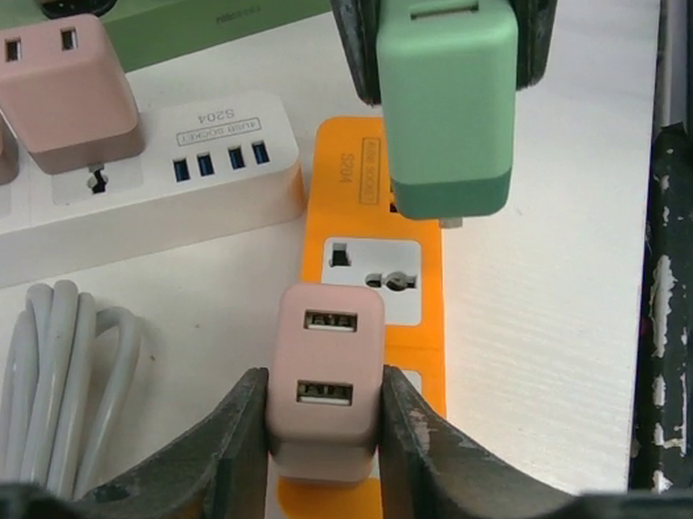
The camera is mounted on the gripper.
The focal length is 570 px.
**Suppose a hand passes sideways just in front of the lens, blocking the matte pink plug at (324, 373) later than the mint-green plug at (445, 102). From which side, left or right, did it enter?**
Right

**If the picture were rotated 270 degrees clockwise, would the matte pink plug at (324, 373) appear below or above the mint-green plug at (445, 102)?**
Below

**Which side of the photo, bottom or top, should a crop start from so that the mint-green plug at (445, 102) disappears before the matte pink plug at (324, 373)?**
Top

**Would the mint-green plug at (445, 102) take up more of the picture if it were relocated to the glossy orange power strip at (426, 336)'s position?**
No

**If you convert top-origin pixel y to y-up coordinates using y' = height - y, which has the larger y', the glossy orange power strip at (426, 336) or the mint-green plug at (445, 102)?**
The mint-green plug

